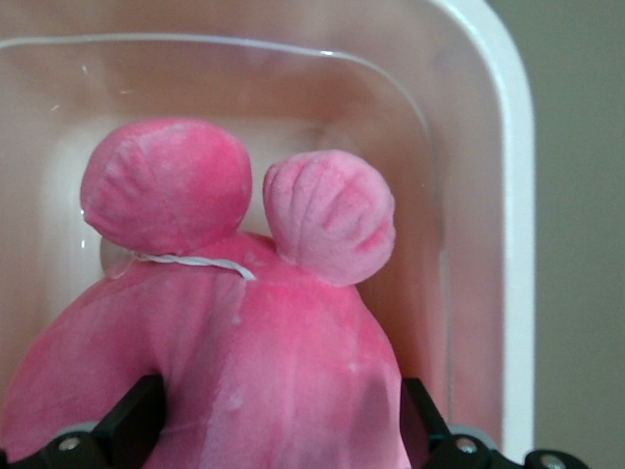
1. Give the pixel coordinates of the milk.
No milk in view
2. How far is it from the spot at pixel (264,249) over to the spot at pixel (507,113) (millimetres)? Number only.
107
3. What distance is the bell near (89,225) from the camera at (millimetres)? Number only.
Not in the image
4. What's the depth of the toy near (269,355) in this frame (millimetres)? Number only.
141
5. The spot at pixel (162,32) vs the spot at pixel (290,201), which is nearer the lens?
spot at pixel (290,201)
